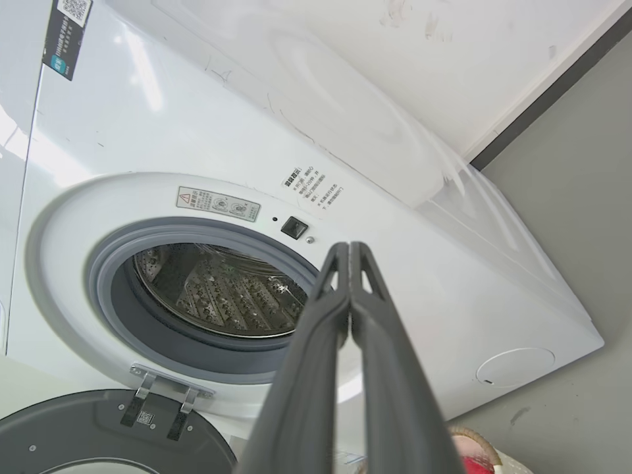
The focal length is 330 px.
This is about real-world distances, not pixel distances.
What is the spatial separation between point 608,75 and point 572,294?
0.537 m

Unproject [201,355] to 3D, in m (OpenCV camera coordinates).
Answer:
(-0.195, 0.203, 0.578)

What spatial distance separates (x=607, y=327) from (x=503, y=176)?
0.481 meters

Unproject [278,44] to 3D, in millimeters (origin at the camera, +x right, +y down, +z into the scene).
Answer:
(-49, -254, 429)

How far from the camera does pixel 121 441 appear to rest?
51.0cm

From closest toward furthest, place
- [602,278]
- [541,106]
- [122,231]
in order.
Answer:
[122,231] < [602,278] < [541,106]

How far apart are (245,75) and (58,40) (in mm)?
137

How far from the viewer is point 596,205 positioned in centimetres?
55.0

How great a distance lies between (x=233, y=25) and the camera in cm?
36.7

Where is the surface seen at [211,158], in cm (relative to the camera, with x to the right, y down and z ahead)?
(-9.0, -6.8, 29.2)

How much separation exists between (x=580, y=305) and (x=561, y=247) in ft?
0.456

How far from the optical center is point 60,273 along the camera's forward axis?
43.3 centimetres

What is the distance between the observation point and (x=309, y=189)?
302 millimetres

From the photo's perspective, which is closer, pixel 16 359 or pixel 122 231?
pixel 122 231

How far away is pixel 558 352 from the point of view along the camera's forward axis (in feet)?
1.421

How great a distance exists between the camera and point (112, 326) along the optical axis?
19.38 inches

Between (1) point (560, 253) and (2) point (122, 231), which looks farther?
(1) point (560, 253)

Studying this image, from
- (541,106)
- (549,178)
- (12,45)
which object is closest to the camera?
(12,45)

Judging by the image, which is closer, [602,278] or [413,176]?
[413,176]

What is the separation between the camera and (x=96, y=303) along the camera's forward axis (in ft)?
1.526

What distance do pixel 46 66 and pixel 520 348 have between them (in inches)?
23.56

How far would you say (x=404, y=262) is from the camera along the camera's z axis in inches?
13.62

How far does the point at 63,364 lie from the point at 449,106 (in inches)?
37.86
